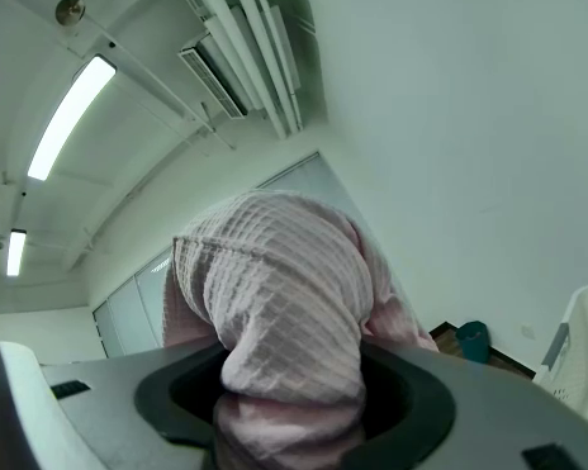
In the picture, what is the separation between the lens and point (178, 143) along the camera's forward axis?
2171mm

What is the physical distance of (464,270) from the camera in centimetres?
102.9

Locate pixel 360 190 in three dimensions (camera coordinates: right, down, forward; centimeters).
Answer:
(70.9, -47.5, 195.5)

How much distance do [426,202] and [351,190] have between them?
912mm

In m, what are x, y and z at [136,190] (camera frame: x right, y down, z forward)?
(-2.679, -0.762, 2.668)

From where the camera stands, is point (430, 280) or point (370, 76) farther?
point (430, 280)

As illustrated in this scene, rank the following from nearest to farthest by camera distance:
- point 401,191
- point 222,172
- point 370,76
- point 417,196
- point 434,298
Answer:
1. point 370,76
2. point 417,196
3. point 401,191
4. point 434,298
5. point 222,172

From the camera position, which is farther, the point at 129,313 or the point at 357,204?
the point at 129,313

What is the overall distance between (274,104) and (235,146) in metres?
0.895

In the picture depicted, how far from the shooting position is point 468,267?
0.970 meters

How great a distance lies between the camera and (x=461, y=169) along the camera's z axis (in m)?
0.710

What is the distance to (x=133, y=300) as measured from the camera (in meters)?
2.524

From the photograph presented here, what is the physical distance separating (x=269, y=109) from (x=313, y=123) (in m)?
0.656

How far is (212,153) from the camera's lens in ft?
8.010

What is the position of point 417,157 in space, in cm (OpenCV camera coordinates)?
(74.7, -47.0, 99.7)

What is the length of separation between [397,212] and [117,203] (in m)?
3.802

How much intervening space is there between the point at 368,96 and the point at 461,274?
4.549ft

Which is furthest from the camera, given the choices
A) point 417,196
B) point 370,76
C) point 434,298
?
point 434,298

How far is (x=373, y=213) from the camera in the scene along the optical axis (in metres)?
1.896

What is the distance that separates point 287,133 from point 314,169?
0.610 metres

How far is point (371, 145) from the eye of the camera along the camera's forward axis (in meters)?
1.462

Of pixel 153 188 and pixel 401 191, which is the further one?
pixel 153 188

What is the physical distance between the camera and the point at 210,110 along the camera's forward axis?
6.609ft
